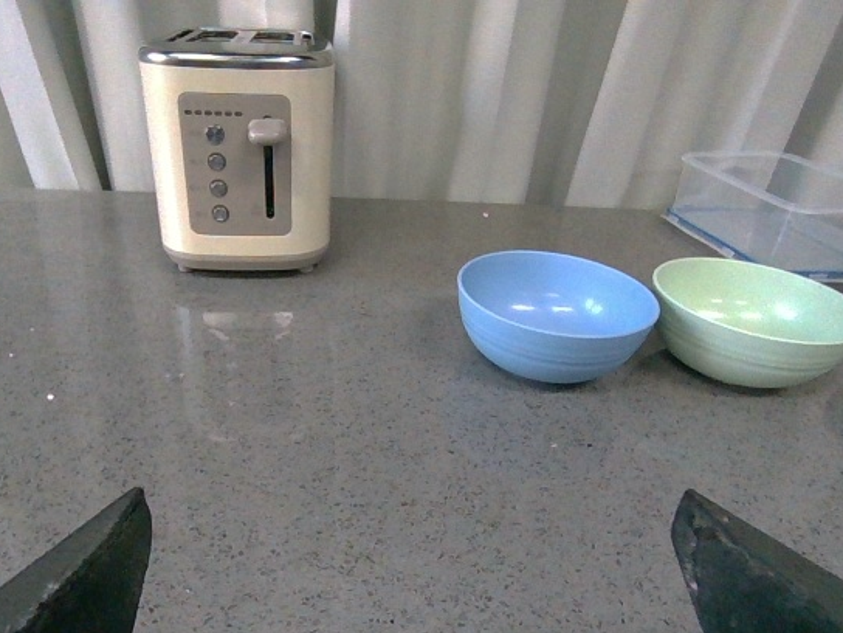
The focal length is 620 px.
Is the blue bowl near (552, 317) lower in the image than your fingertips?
no

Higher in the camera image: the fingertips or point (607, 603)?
the fingertips

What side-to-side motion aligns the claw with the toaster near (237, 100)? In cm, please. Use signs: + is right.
-9.2

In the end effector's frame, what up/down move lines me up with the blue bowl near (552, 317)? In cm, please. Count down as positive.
12.5

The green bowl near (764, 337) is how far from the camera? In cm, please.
37.9

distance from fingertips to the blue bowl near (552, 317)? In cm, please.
40.7

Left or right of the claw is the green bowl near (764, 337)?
right

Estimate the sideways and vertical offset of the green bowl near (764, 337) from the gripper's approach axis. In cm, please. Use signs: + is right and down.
(24.8, 9.6)

